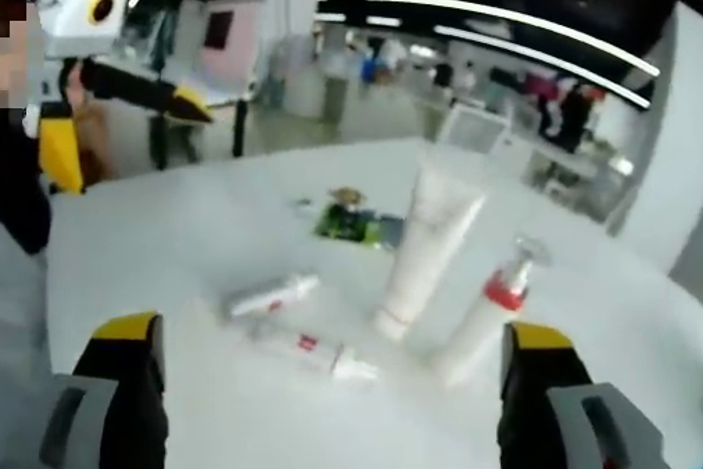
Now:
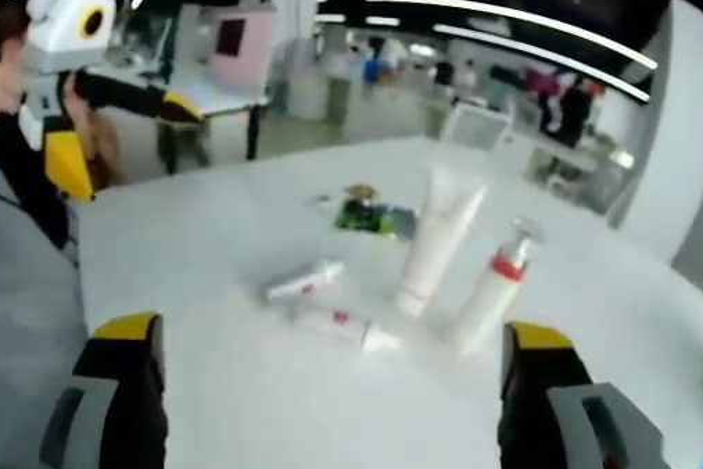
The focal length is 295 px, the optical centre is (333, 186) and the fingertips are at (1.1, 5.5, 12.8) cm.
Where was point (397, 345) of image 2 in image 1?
[372, 375]
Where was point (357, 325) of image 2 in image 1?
[326, 351]
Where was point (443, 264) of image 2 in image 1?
[434, 277]
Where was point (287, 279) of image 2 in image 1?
[254, 294]
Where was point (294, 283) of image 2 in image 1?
[262, 299]
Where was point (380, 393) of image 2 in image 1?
[349, 428]
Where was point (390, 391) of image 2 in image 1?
[361, 427]
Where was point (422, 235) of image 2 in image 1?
[409, 247]
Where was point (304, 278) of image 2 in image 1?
[273, 293]
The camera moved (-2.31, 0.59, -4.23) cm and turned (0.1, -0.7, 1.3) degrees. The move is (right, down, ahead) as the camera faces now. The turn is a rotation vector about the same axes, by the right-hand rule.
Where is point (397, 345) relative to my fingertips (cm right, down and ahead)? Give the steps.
Same point in image 1: (372, 375)
Lens distortion: too large to triangulate
Depth by eye ≈ 26.9 cm
Right of the camera ≈ 6.6 cm
Down from the camera ≈ 16.4 cm
From the fingertips = (right, down, depth) - fingertips = (6.6, 16.4, 26.9) - (1.1, 5.5, 12.8) = (5.5, 10.9, 14.1) cm
Between the fingers? no
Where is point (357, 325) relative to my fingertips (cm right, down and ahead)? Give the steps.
Same point in image 1: (326, 351)
Lens distortion: too large to triangulate
Depth by eye ≈ 27.3 cm
Right of the camera ≈ 2.4 cm
Down from the camera ≈ 14.0 cm
From the fingertips = (right, down, depth) - fingertips = (2.4, 14.0, 27.3) - (1.1, 5.5, 12.8) = (1.3, 8.5, 14.5) cm
Between the fingers? no
